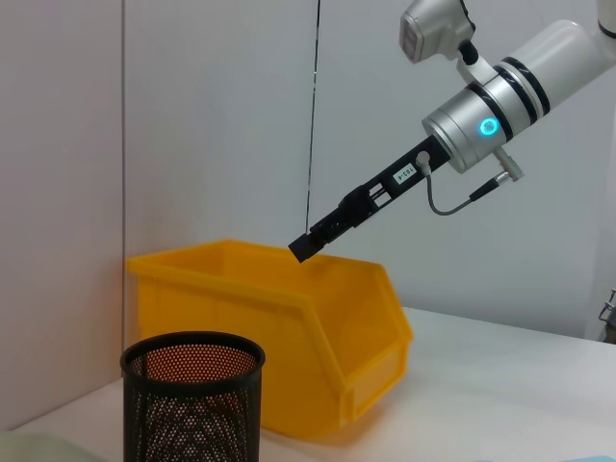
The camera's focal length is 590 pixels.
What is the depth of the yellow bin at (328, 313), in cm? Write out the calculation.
True size: about 23.5 cm
Opposite edges: (139, 319), (405, 361)
Apparent size = sqrt((405 - 139)^2 + (361 - 319)^2) = 269 px
Distance from the camera = focal length * true size / apparent size = 590 * 23.5 / 269 = 51.5 cm
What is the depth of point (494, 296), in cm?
79.7
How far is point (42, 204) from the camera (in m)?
0.454
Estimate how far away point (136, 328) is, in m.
0.563
